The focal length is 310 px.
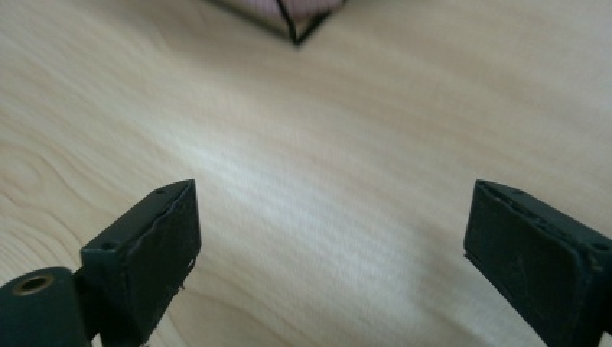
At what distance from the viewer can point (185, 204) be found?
0.085 m

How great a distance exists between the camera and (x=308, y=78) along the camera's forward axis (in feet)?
0.507

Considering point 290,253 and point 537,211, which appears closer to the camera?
point 537,211

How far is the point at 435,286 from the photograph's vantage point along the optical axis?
0.356 feet

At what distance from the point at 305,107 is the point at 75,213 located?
0.367 feet

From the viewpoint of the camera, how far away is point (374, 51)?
0.158m

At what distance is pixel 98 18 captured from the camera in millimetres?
189

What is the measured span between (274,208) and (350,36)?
0.100m

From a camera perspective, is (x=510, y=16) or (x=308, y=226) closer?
(x=308, y=226)

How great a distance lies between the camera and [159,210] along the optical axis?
0.074 m

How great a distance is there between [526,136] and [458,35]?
0.207 ft

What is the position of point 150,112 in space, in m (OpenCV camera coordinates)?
(-0.077, -0.030, 0.155)

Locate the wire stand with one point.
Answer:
(296, 33)

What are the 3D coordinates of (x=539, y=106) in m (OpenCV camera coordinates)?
(0.103, -0.029, 0.137)

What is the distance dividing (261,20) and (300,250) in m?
0.129

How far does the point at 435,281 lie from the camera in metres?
0.109

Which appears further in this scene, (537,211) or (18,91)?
(18,91)

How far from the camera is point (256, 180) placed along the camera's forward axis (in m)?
0.134
